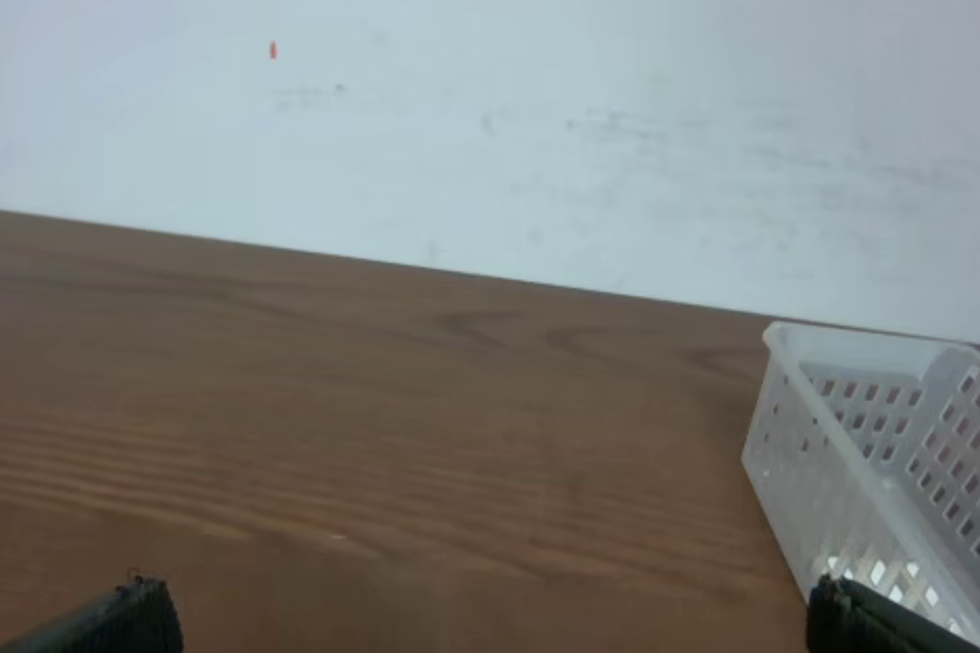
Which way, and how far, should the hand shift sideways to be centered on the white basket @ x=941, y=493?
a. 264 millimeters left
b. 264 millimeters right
b
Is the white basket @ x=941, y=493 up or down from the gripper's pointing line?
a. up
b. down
b
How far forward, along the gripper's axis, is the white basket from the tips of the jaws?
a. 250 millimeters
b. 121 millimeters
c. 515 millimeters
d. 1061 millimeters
a
